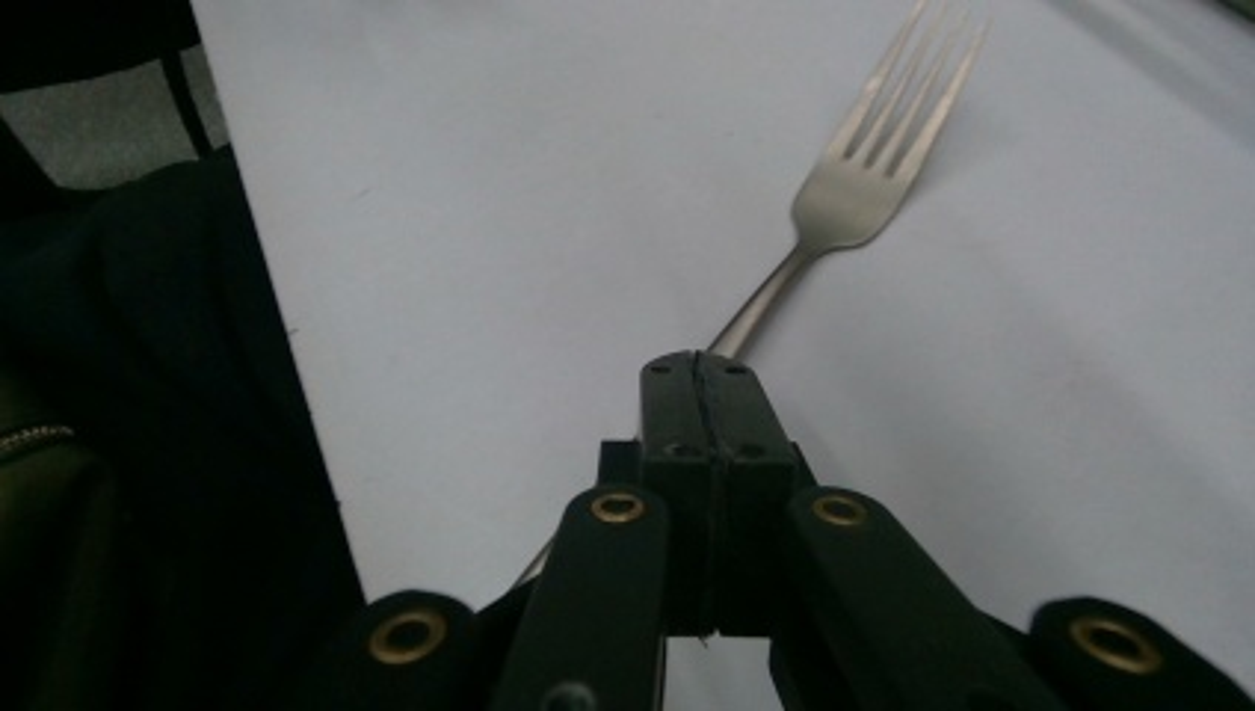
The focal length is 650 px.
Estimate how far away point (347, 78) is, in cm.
21.1
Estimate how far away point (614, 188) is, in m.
0.175
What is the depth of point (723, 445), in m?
0.075
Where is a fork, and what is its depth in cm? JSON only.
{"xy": [865, 170], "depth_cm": 16.2}
